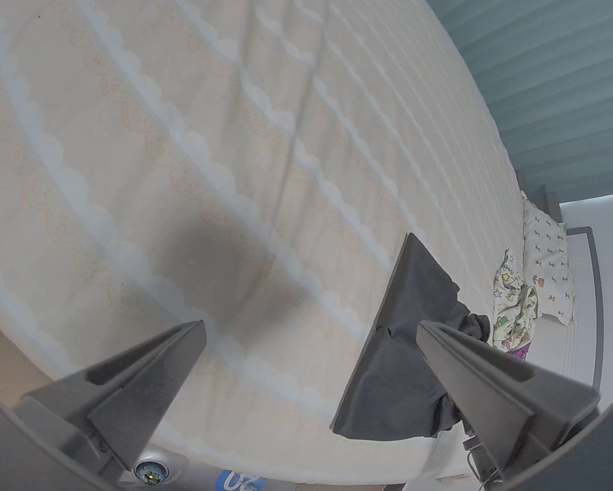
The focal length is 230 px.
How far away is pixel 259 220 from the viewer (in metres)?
0.164

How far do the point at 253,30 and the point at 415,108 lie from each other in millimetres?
290

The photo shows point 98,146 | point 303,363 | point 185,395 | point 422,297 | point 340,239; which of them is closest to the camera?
point 98,146

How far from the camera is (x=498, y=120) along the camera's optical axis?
1.076 m

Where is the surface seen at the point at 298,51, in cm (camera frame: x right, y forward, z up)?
(-0.9, 18.7, 19.7)

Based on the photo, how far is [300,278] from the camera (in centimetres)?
18.1

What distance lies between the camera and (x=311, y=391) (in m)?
0.179

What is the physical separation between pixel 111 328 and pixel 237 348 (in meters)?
0.080

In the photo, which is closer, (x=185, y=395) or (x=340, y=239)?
(x=185, y=395)

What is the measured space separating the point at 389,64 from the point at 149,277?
1.379 ft

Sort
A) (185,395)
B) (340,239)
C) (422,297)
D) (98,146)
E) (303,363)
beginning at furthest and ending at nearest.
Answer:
(422,297) > (340,239) > (303,363) > (185,395) > (98,146)

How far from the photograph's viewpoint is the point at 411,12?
432mm

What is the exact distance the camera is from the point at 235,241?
0.503 feet

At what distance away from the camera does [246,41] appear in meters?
0.155

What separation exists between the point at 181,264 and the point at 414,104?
16.00 inches

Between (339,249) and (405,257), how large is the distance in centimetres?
9.6

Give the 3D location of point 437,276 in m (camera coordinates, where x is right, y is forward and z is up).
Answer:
(0.164, 0.268, -0.042)

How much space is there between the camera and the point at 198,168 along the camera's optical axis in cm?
13.9

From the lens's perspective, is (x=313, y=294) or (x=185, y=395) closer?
(x=185, y=395)

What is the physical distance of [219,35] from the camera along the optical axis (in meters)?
0.141

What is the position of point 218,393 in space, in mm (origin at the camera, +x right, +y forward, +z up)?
(-59, 139, -101)

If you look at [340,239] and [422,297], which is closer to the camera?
[340,239]

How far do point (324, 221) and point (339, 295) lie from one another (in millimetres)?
66
